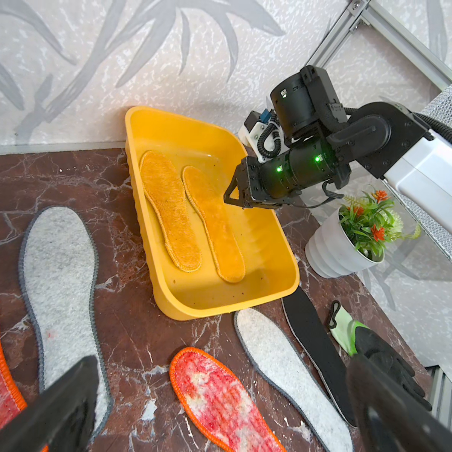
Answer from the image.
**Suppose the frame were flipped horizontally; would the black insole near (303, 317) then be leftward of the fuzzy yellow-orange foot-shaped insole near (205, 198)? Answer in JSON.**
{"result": "yes"}

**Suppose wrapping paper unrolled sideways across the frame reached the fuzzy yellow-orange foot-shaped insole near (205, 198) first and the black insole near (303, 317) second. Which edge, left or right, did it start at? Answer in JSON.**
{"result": "left"}

